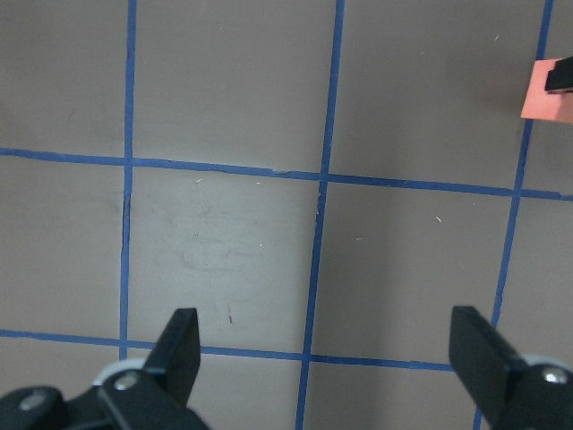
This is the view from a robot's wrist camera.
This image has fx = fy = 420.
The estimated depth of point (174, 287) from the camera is 535 millimetres.
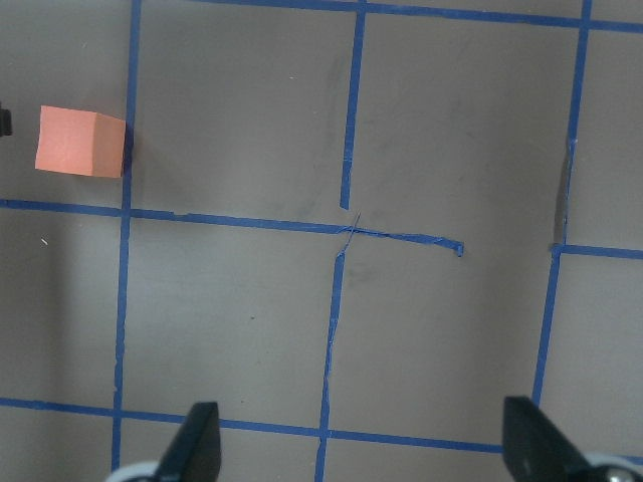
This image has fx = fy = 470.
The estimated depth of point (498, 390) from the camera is 529 millimetres.
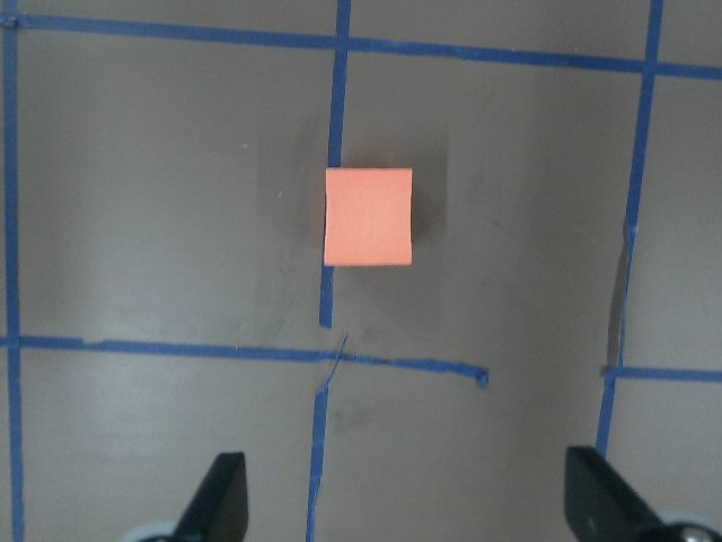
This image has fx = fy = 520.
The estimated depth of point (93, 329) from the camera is 412 millimetres.
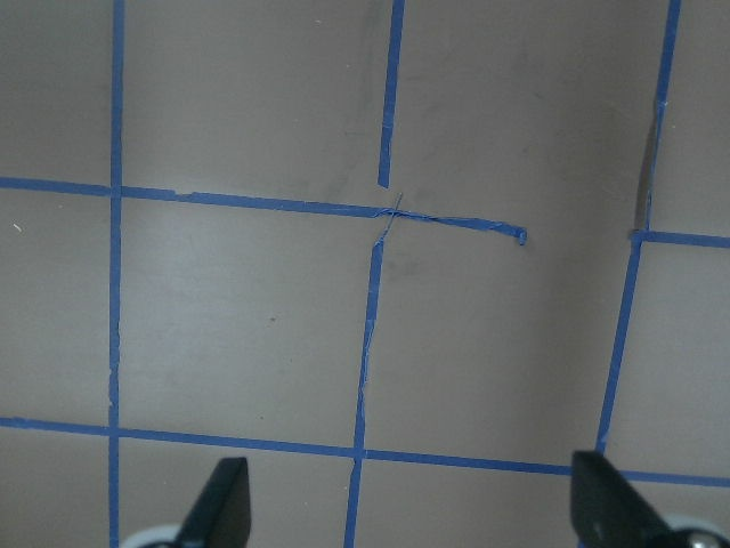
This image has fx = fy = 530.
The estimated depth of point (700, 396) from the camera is 510 millimetres.
